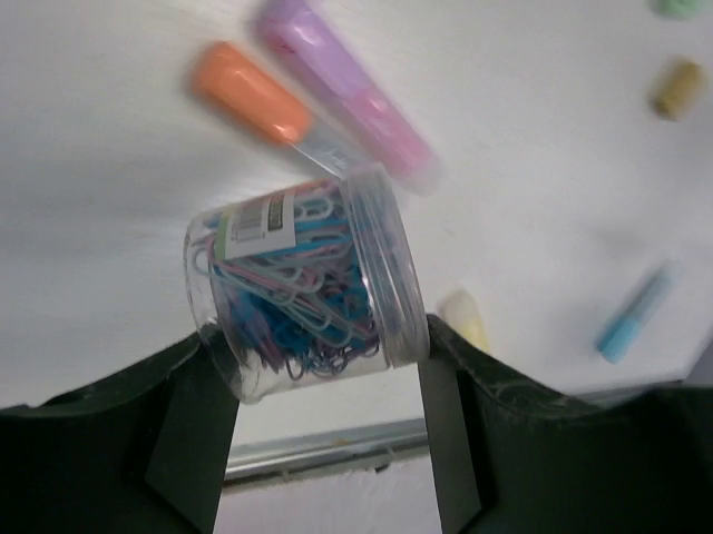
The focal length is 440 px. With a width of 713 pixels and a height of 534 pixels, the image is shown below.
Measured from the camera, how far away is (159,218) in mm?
188

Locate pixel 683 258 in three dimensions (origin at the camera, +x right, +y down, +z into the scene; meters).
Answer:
(0.346, -0.013, 0.446)

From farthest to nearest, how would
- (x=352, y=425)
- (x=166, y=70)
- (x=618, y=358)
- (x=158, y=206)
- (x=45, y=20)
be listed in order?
(x=618, y=358) → (x=352, y=425) → (x=158, y=206) → (x=166, y=70) → (x=45, y=20)

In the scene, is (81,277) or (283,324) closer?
(283,324)

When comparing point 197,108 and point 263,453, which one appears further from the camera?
point 263,453

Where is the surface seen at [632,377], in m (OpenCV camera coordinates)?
(0.344, 0.129, 0.524)

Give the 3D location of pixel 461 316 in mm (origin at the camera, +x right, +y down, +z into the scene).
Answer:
(79, 31, 303)

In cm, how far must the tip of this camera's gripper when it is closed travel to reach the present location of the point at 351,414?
18.0

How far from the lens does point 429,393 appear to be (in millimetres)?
120

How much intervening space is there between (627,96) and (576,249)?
0.12m

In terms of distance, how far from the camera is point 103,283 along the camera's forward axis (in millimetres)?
189

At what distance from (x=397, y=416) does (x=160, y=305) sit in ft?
0.67

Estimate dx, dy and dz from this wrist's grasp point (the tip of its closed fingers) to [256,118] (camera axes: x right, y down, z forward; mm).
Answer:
(-31, -77, 23)

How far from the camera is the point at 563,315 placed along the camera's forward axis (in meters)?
0.38

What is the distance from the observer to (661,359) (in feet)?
1.78

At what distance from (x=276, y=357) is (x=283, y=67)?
13.1 centimetres

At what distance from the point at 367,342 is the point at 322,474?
0.26m

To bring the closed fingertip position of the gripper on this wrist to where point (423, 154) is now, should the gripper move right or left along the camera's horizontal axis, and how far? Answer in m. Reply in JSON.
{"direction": "right", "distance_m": 0.045}

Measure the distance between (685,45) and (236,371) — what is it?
1.214 feet

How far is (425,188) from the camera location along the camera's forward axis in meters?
0.25

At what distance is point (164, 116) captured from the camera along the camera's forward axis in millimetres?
172

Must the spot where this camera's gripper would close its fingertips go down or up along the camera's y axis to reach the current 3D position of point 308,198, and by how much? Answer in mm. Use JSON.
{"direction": "up", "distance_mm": 35}

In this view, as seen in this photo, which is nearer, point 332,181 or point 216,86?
point 332,181

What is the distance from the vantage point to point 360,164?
212 mm

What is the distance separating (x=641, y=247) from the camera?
395mm

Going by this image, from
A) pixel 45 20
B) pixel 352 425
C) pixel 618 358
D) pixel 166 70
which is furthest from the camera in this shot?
pixel 618 358

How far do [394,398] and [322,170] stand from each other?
18.7 centimetres
